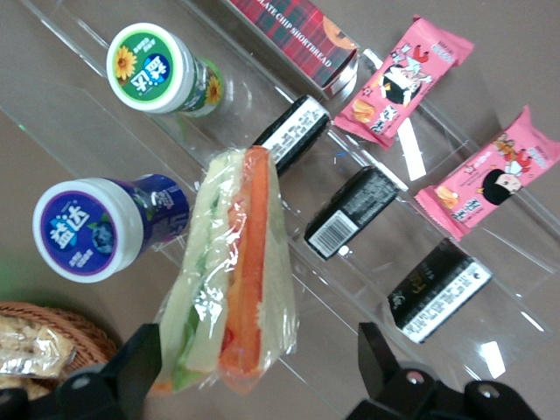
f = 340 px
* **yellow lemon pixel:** no yellow lemon visible
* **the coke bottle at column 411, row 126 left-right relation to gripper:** not in the image
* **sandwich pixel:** column 236, row 271
